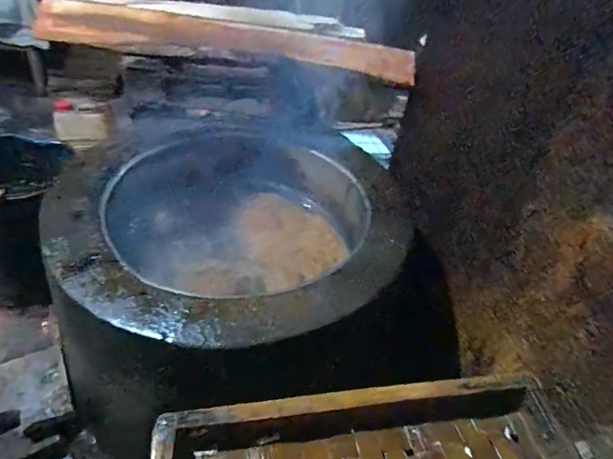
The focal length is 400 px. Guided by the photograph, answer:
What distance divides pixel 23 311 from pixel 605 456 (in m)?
1.81

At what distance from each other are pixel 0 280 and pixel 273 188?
116.5 centimetres

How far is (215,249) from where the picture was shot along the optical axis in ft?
4.68

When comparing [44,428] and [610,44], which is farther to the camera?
[44,428]

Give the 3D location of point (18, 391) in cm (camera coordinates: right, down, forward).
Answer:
(-84.1, 47.5, 115.8)

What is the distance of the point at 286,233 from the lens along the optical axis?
1442mm

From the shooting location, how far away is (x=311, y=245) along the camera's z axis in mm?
1425

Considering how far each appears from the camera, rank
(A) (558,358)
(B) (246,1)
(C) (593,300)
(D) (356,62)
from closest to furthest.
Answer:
(A) (558,358) → (C) (593,300) → (D) (356,62) → (B) (246,1)

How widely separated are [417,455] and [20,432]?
114.5cm

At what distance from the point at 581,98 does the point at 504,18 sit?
42.3 cm

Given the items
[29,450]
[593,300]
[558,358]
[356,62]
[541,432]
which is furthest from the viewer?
[356,62]

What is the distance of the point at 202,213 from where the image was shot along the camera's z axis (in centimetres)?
146.3

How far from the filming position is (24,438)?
1.13m

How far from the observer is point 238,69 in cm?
155.2

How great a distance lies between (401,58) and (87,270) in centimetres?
133.0

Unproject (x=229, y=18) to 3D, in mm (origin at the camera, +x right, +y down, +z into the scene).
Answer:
(-291, -796, 1494)

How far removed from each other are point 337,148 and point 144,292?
998mm

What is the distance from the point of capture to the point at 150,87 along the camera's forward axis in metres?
1.73

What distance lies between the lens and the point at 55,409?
1.17m

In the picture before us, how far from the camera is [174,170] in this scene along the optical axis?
1429mm

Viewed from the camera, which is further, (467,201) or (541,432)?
(467,201)

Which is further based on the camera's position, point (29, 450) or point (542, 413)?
point (29, 450)

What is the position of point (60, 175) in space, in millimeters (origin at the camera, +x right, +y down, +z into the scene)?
(-820, -178, 1318)
